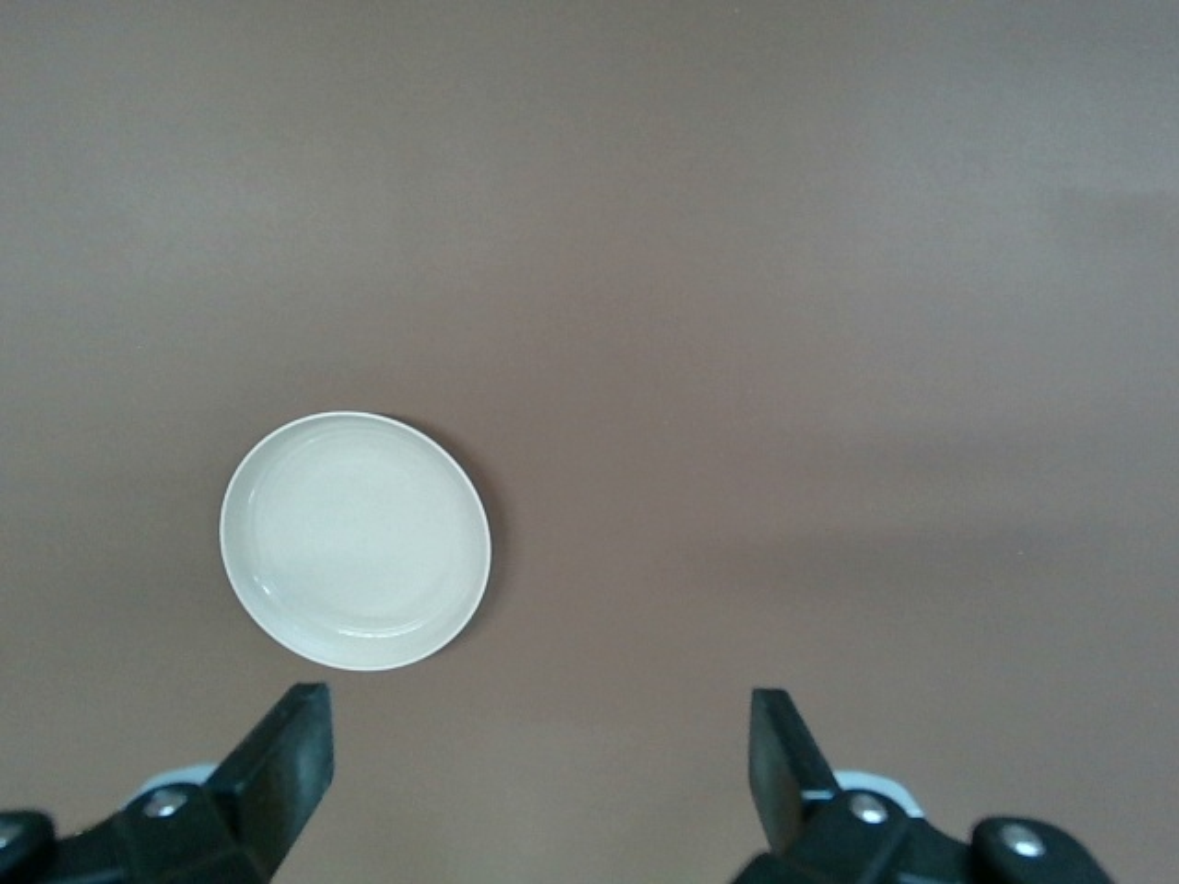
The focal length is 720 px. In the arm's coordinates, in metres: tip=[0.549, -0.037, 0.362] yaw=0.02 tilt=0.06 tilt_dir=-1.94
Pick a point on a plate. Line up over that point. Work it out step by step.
Plate: pixel (354, 525)
Spot straight below the gripper: (586, 440)
Offset right in the picture ≈ -0.175 m
Offset up in the picture ≈ -0.064 m
Picture right, in the arm's axes = (cos(yaw), sin(yaw)) = (cos(0.02), sin(0.02)) = (1.000, 0.020)
Picture up, in the arm's axes = (-sin(yaw), cos(yaw)) = (-0.020, 1.000)
Move = offset right × picture right + offset up × picture up = -0.175 × (1.000, 0.020) + (-0.064) × (-0.020, 1.000) = (-0.174, -0.068) m
Goal = tip + move = (0.549, -0.037) + (-0.174, -0.068) = (0.375, -0.105) m
Distance to move = √((-0.174)² + (-0.068)²) = 0.187 m
Lined up before the move (within 0.02 m)? 0.187 ≥ 0.02, so no
